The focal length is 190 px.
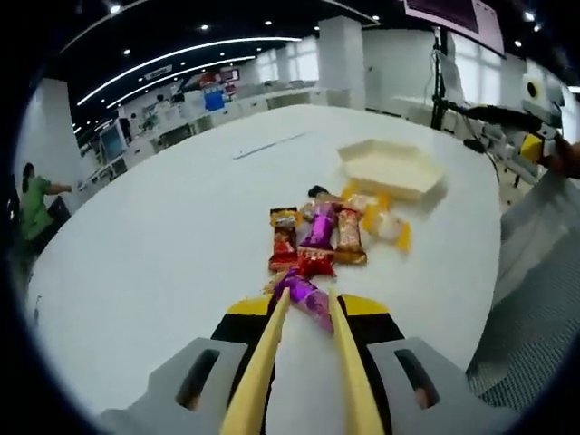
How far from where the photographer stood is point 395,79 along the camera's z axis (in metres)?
3.266

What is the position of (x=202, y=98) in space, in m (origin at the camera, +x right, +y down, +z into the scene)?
(-1.251, -1.422, 1.781)

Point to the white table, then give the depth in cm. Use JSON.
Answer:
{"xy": [172, 236], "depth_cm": 25.7}

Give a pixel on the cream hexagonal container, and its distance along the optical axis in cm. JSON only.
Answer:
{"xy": [394, 168], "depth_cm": 35.6}

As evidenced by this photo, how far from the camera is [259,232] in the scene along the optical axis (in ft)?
0.824

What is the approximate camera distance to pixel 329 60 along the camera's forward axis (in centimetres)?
335.3

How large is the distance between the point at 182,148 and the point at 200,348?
0.881 m

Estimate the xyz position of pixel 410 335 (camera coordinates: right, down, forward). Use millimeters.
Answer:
(97, 111, 129)

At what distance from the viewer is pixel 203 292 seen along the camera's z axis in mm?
182

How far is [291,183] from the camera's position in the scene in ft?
1.120

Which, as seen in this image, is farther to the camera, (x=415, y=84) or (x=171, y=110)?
(x=415, y=84)

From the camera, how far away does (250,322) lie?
0.247 feet

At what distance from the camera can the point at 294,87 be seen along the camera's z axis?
12.733 ft

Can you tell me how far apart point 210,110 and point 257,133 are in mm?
1944

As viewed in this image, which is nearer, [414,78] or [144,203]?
[144,203]

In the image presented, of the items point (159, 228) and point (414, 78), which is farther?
point (414, 78)

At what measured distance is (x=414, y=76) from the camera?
2902 mm

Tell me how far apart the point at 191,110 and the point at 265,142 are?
2.092 meters

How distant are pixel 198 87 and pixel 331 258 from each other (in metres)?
6.066

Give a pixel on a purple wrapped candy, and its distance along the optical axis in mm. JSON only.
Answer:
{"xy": [304, 295], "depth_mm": 159}
